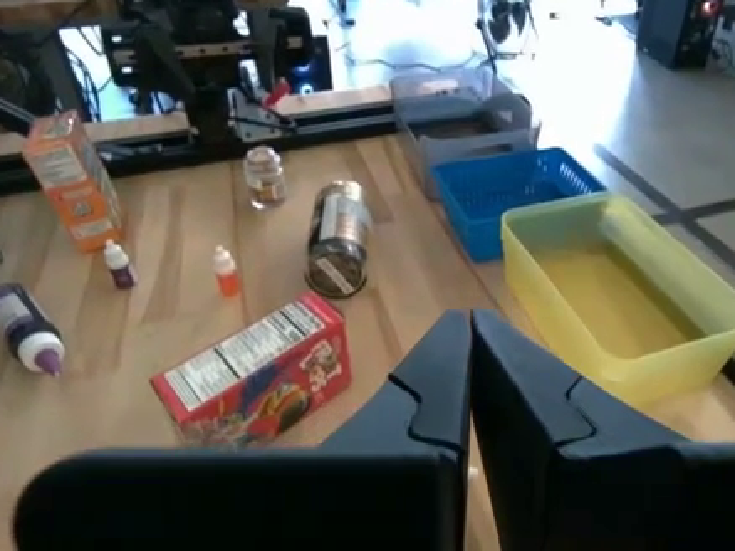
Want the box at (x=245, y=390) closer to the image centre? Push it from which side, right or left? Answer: left
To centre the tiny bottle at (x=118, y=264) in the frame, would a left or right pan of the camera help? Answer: left
